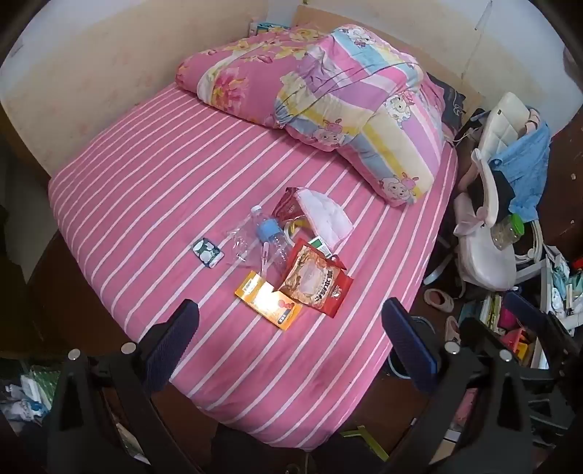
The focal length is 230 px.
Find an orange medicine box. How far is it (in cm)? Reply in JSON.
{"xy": [276, 306], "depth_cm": 49.8}
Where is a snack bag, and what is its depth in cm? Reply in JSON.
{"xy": [316, 280], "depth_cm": 55.0}
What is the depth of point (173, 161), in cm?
66.6
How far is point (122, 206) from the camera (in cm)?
57.4
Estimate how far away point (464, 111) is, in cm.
94.1
